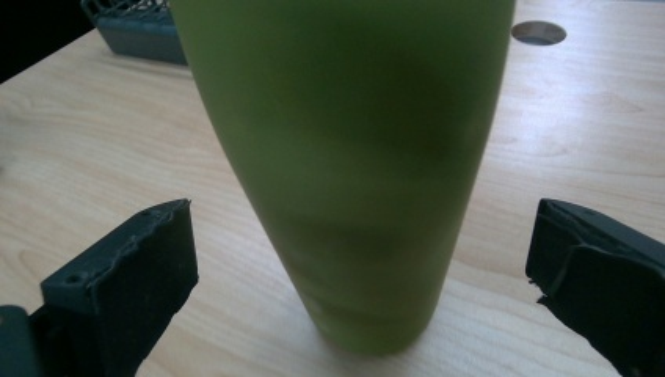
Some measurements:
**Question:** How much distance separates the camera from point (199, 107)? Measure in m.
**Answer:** About 0.328m from the camera.

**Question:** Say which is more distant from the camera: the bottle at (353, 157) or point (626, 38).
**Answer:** Point (626, 38).

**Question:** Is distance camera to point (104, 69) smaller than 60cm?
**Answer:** yes

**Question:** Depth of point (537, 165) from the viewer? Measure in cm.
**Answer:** I'd estimate 23.3cm.

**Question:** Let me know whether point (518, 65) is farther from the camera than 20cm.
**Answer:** yes

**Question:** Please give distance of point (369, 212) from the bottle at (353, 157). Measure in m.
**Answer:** I get 0.018m.

